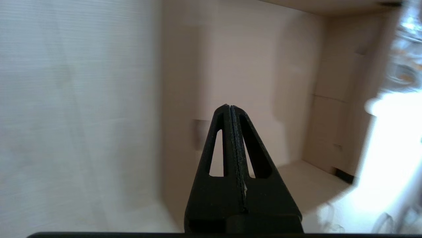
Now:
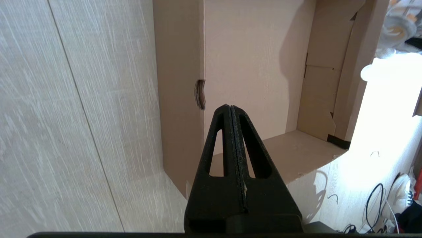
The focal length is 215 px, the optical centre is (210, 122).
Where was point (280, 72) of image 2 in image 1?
[284, 102]
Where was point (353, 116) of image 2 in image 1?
[361, 151]
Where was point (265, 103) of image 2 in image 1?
[269, 133]
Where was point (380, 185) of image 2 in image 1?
[389, 218]
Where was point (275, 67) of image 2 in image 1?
[279, 97]
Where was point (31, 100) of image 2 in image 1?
[28, 128]
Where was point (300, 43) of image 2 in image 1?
[306, 74]
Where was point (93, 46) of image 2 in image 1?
[95, 75]
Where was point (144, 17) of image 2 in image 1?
[149, 47]
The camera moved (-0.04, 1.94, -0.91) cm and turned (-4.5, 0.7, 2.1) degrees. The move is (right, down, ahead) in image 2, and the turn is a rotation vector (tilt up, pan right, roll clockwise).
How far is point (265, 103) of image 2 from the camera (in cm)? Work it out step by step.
Same point in image 1: (269, 133)
Lens distortion: small
With the camera's turn undone = (269, 133) rotated by (4.5, -0.7, -2.1) degrees = (266, 114)
Disparity in y = 114 - 103 = 11 px
Pixels from centre = 114 - 122 = -8 px
Depth = (focal length × move down - pixels from centre × move ahead) / disparity = (215 × 1.94 - (-8) × (-0.91)) / 11 = (417.1 - 7.28) / 11 = 409.82 / 11 = 37.3 cm
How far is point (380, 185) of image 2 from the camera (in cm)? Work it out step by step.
Same point in image 1: (389, 218)
Lens distortion: small
With the camera's turn undone = (389, 218) rotated by (4.5, -0.7, -2.1) degrees = (382, 191)
Disparity in y = 191 - 185 = 6 px, too small to triangulate
Estimated depth ≈ 88.1 cm
